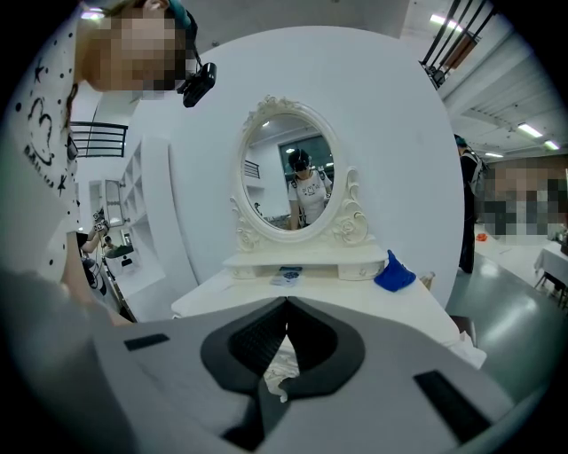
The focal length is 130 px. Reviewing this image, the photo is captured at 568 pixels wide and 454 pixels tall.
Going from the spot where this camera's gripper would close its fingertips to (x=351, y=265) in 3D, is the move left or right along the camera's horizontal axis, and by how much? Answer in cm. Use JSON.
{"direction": "right", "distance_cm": 23.8}

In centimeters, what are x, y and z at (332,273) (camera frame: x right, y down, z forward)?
(19.5, 18.5, 54.0)

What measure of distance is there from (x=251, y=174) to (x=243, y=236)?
0.330 m

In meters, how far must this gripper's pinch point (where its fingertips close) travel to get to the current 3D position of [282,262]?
0.447

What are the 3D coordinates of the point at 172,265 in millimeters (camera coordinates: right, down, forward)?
(-909, 284, 867)

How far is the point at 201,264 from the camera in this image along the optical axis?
0.979 m

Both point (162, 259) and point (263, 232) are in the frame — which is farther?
point (162, 259)

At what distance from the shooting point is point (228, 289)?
55.6 cm

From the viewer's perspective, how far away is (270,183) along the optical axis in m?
0.632

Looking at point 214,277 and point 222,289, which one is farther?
point 214,277

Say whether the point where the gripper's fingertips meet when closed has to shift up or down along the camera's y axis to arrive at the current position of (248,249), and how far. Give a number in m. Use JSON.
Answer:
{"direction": "down", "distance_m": 0.054}

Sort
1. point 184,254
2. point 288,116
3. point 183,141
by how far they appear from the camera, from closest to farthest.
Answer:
1. point 288,116
2. point 183,141
3. point 184,254

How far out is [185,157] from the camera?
2.630 feet

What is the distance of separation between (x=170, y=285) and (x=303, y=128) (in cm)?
136.8

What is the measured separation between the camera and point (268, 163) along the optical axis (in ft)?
2.005

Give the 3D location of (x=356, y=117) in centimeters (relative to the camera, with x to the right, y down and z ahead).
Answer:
(29.6, -47.8, 43.2)

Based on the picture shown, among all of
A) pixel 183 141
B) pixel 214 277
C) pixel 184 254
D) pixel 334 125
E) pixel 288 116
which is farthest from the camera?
pixel 184 254

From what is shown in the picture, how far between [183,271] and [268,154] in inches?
44.06

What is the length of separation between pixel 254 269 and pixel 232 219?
0.323 meters

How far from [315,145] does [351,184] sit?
0.230 metres

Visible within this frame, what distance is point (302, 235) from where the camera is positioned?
60.5 centimetres

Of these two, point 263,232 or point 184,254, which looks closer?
point 263,232

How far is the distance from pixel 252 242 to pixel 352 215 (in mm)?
502

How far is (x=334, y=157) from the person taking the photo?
495 millimetres

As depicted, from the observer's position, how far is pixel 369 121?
42.0 centimetres

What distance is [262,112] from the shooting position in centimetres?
50.9

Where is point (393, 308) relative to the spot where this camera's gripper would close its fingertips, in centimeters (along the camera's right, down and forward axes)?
(30.7, 16.6, 17.8)
